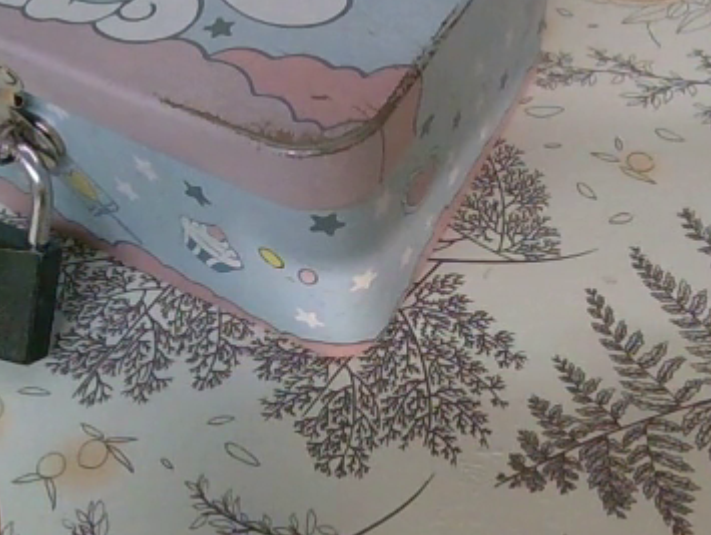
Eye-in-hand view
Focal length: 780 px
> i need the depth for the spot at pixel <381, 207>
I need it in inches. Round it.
6 inches
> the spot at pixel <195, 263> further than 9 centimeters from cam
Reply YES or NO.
YES
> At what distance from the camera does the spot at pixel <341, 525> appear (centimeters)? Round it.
17 centimeters
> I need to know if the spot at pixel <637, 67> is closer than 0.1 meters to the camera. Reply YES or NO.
NO
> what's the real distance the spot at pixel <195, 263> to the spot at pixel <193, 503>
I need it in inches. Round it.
2 inches
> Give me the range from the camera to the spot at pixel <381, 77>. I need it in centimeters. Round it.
13 centimeters
